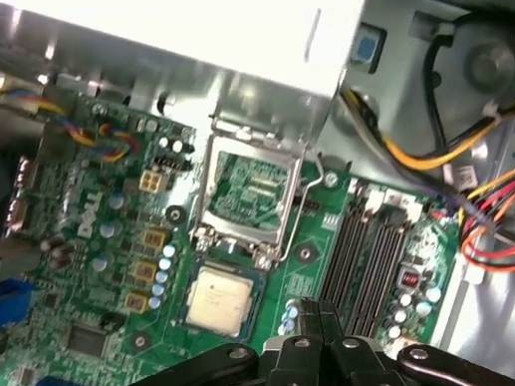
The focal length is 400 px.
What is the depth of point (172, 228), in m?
0.22
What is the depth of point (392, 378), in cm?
8.9
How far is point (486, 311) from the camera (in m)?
0.23
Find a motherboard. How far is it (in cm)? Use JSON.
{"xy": [139, 285], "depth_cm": 22.0}
